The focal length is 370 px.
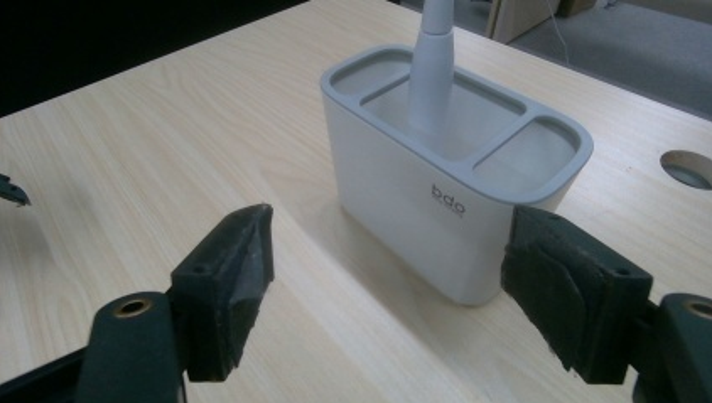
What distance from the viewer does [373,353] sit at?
227 millimetres

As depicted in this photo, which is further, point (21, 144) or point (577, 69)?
point (577, 69)

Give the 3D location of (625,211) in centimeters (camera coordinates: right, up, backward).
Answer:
(21.5, -0.8, -29.1)

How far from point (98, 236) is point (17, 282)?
5.8cm

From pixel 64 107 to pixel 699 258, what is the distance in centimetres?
61.2

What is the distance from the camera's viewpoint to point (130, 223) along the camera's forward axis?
298 mm

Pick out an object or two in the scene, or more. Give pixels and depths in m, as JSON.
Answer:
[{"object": "caddy", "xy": [437, 184], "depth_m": 0.178}]

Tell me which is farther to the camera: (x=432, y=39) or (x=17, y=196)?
(x=17, y=196)

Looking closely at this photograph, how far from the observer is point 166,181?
32.8cm

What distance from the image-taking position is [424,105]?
0.202 metres

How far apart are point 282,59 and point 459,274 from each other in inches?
14.35

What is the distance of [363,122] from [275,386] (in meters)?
0.163

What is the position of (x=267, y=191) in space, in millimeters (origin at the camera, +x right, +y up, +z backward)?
(-76, 9, -316)

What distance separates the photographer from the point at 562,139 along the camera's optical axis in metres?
0.194

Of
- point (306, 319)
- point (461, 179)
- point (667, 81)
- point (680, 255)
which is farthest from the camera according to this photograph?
point (667, 81)

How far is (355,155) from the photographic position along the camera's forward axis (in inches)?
9.02

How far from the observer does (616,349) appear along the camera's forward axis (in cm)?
6.9

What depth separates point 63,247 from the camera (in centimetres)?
28.5
